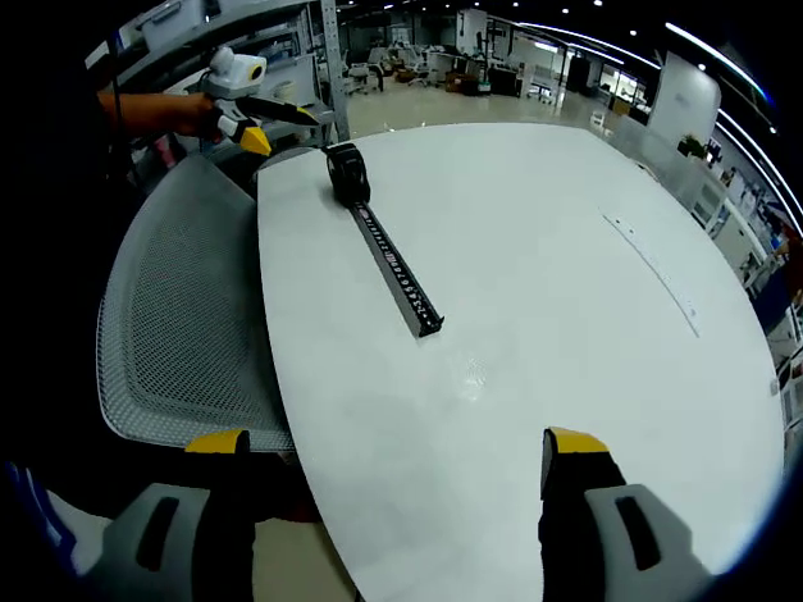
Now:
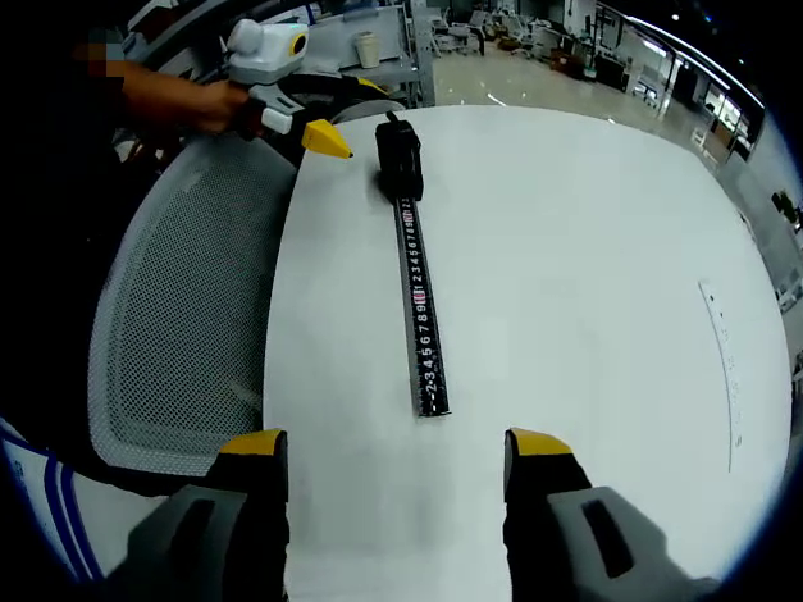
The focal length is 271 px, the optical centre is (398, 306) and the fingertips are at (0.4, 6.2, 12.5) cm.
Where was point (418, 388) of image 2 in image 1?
[412, 313]
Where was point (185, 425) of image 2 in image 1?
[201, 400]
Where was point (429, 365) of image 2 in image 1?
[414, 296]
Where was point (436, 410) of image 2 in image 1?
[431, 324]
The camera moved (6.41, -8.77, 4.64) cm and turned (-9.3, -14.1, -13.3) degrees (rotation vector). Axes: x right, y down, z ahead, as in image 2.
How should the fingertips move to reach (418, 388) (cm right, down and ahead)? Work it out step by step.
Match in image 1: (412, 313)
Lens distortion: small
Without the rotation = (412, 313) rotated by (9.3, 14.1, 13.3) degrees = (484, 280)
Shift in y = 280 − 388 = -108 px
Pixels from centre = 280 − 306 = -26 px
Depth = (focal length × move down − pixels from centre × move ahead) / shift = (271 × (-8.77) − (-26) × 4.64) / (-108) = (-2376.67 − (-120.64)) / (-108) = -2256.03 / (-108) = 20.9 cm
Right of the camera ≈ 1.5 cm
Down from the camera ≈ 6.5 cm
Offset = (right, down, depth) − fingertips = (1.5, 6.5, 20.9) − (0.4, 6.2, 12.5) = (1.1, 0.3, 8.4) cm
Between the fingers? no
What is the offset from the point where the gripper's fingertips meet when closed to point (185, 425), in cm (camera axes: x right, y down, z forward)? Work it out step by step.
Match in image 1: (201, 400)
Lens distortion: too large to triangulate
Depth ≈ 16.0 cm
Right of the camera ≈ -18.2 cm
Down from the camera ≈ 10.1 cm
Offset = (right, down, depth) − fingertips = (-18.2, 10.1, 16.0) − (0.4, 6.2, 12.5) = (-18.6, 3.9, 3.5) cm
Between the fingers? no
